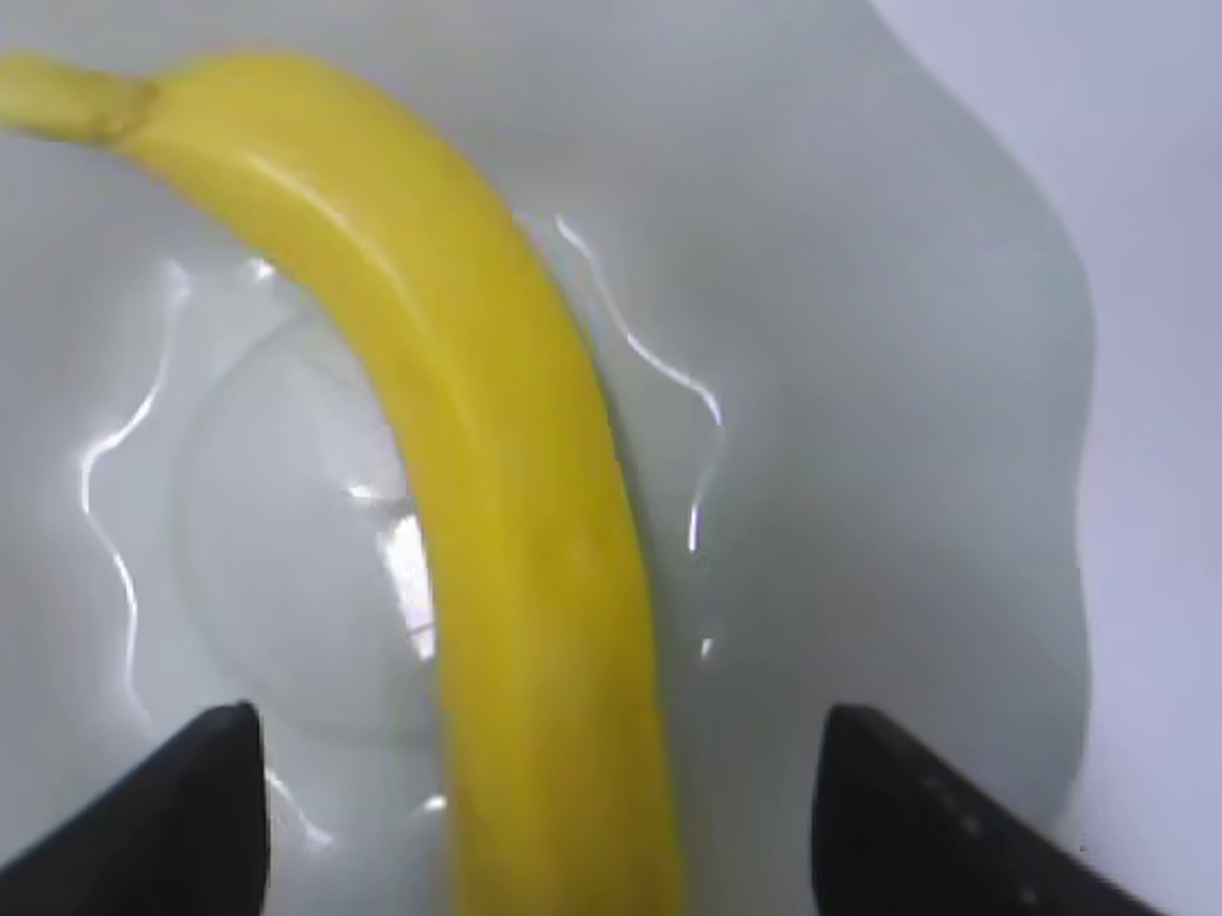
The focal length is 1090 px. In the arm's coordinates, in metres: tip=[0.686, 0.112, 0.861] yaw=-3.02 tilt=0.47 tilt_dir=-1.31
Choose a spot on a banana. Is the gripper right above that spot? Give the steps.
Banana: at (513, 533)
Spot straight below the gripper: (548, 736)
Offset right in the image ≈ -0.006 m
Offset up in the image ≈ 0.029 m
Image right, in the arm's axes = (cos(yaw), sin(yaw)) = (cos(-3.02), sin(-3.02)) = (-0.993, -0.121)
Image up, in the arm's axes = (-sin(yaw), cos(yaw)) = (0.121, -0.993)
Move = offset right * image right + offset up * image up = -0.006 * (-0.993, -0.121) + 0.029 * (0.121, -0.993) = (0.009, -0.028) m
New position = tip + move = (0.686, 0.112) + (0.009, -0.028) = (0.695, 0.084) m
Length of the move = sqrt(0.009^2 + (-0.028)^2) = 0.029 m
Lined up (within 0.02 m)? 0.029 >= 0.02, so no
